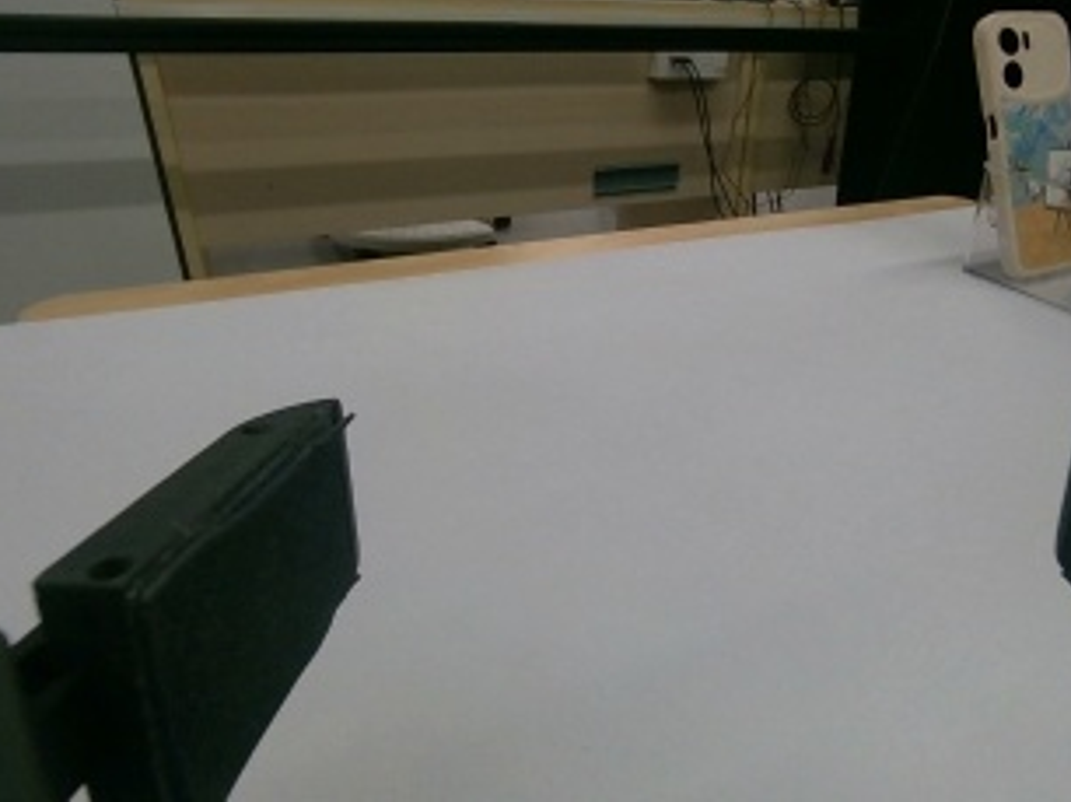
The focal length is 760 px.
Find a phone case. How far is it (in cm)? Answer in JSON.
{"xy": [1023, 40], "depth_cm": 48.7}
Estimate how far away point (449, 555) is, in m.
0.250
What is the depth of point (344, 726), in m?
0.192
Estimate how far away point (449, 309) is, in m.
0.424
